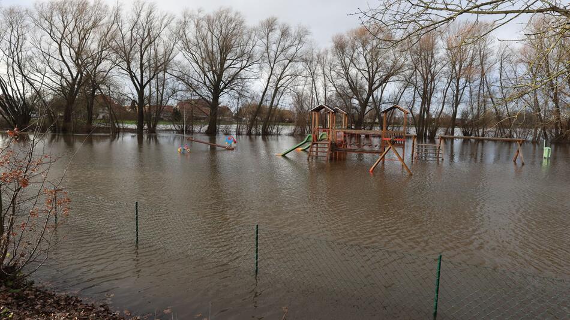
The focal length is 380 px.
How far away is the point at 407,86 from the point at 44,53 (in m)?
40.7

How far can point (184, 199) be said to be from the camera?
959cm

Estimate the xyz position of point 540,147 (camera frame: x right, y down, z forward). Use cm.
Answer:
(2356, -119, 3456)

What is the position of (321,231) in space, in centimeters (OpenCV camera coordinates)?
(72, 139, 729)

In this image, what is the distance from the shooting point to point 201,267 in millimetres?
5461

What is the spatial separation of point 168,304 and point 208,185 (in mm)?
7417

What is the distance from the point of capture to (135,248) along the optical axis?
19.9 feet

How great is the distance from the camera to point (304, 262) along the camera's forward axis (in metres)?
5.73

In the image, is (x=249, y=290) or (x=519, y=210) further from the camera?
(x=519, y=210)

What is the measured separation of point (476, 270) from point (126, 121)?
57.1 m

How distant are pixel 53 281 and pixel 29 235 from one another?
1.91 m

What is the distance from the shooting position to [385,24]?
5184 mm

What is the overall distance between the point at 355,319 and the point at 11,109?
44.9m

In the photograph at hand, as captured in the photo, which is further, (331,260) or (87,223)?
(87,223)

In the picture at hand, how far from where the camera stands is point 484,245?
670 centimetres

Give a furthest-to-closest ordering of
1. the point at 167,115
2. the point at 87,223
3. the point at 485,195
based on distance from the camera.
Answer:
1. the point at 167,115
2. the point at 485,195
3. the point at 87,223

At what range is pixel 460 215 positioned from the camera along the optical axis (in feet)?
28.8

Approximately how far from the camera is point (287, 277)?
5211 millimetres

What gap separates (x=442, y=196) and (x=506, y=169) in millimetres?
8625

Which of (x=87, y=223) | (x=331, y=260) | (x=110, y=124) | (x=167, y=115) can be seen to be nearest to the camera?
(x=331, y=260)

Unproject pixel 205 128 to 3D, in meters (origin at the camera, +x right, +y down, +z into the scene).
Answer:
(-11.24, -4.45, 53.09)

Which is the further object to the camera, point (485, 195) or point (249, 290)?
point (485, 195)

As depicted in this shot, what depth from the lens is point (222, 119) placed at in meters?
51.6
